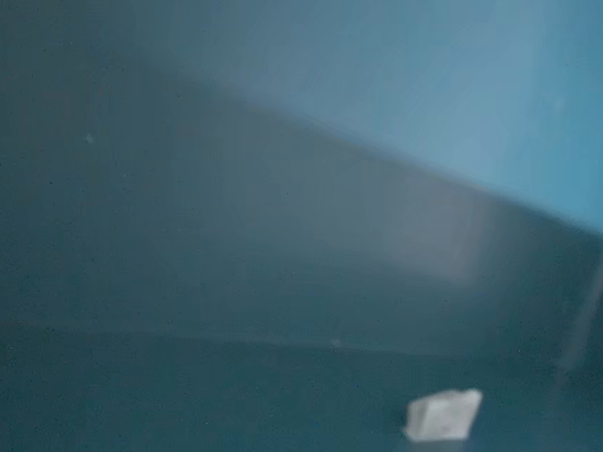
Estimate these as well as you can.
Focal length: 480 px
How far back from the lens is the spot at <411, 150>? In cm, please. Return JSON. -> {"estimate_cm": 10.4}
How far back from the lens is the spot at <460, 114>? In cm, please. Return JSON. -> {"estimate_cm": 10.6}
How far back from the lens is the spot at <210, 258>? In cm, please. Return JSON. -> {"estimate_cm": 9.5}
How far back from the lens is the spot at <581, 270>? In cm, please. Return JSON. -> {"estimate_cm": 13.6}
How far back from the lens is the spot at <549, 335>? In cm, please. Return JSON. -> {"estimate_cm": 13.8}
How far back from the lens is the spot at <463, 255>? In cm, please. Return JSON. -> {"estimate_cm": 11.8}
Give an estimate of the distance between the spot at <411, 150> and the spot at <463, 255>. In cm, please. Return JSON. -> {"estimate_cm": 3.1}
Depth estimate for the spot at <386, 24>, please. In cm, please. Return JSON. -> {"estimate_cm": 9.3}
